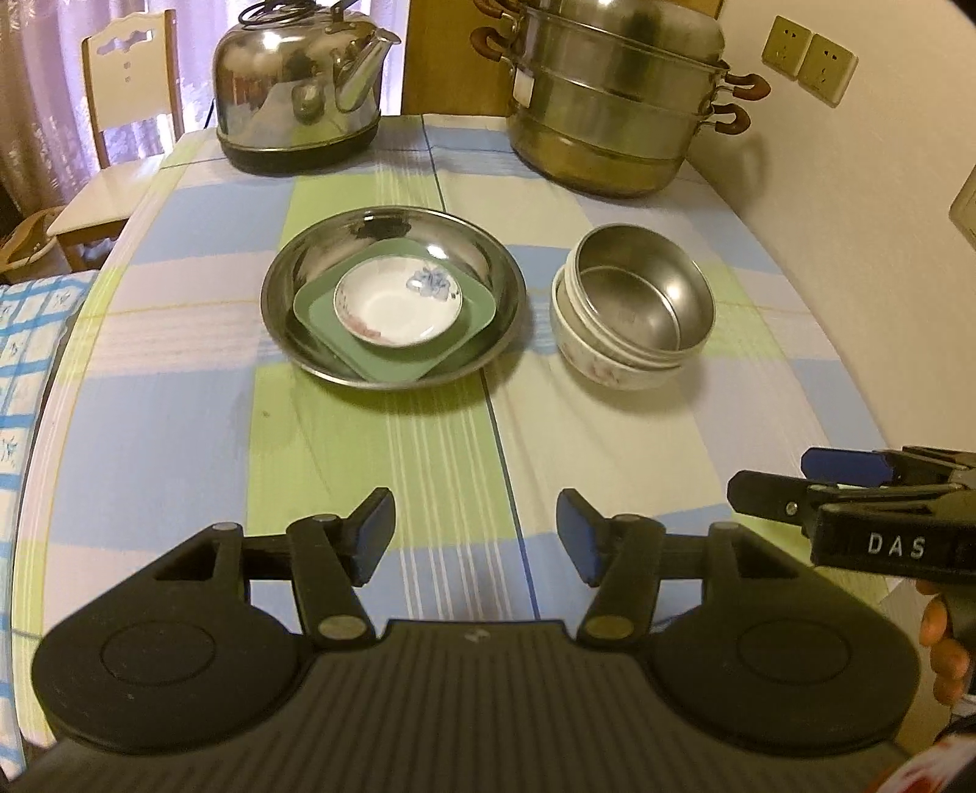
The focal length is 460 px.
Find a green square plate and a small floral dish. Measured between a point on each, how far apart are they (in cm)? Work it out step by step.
Green square plate: at (381, 365), depth ≈ 33.7 cm
Small floral dish: at (391, 301), depth ≈ 37.3 cm
Gap in the image plane ≈ 5.5 cm
Depth gap = 37.3 - 33.7 = 3.6 cm
Straight-line distance = √(gap in the image plane² + depth gap²) = √(5.5² + 3.6²) = 6.6 cm
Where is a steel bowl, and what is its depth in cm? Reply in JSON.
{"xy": [337, 238], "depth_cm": 38.2}
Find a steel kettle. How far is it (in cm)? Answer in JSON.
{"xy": [296, 72], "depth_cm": 38.5}
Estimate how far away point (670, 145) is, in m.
0.47
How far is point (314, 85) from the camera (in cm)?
40.3
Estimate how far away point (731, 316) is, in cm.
44.0
